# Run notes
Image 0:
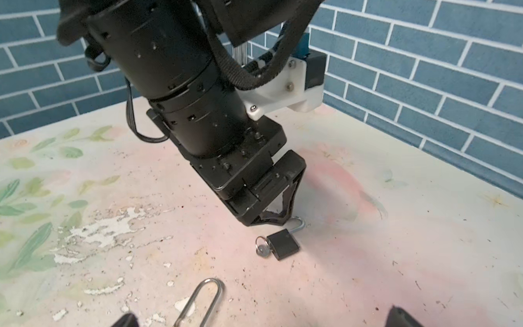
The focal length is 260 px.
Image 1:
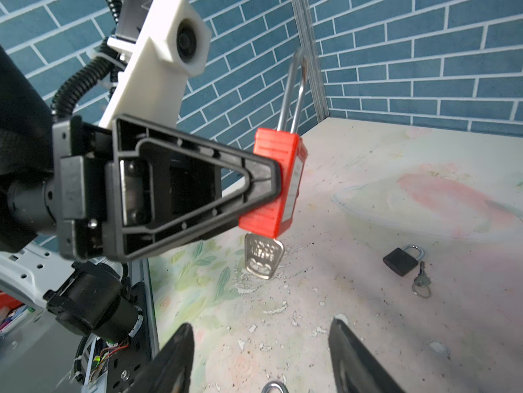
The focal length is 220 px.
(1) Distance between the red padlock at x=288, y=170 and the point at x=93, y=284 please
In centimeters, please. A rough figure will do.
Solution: The distance separating the red padlock at x=288, y=170 and the point at x=93, y=284 is roughly 38 cm.
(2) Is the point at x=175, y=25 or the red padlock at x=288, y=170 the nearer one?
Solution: Of the point at x=175, y=25 and the red padlock at x=288, y=170, nearest the camera position is the red padlock at x=288, y=170.
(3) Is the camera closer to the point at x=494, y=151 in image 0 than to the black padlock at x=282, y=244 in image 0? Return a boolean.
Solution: False
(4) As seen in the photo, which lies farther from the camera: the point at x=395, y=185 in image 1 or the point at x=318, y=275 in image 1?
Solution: Measured from the camera, the farther of the point at x=395, y=185 in image 1 and the point at x=318, y=275 in image 1 is the point at x=395, y=185 in image 1.
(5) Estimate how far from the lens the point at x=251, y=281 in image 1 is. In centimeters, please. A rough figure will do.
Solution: Seen from the camera, the point at x=251, y=281 in image 1 lies at a depth of 39 cm.
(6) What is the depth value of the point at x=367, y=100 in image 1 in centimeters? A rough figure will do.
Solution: The point at x=367, y=100 in image 1 sits 68 cm from the camera.
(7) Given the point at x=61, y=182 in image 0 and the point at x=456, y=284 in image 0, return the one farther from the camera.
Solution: As for the point at x=61, y=182 in image 0 and the point at x=456, y=284 in image 0, the farther away is the point at x=61, y=182 in image 0.
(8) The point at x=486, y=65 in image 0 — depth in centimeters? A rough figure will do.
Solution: From where the picture was taken, the point at x=486, y=65 in image 0 is about 40 cm away.
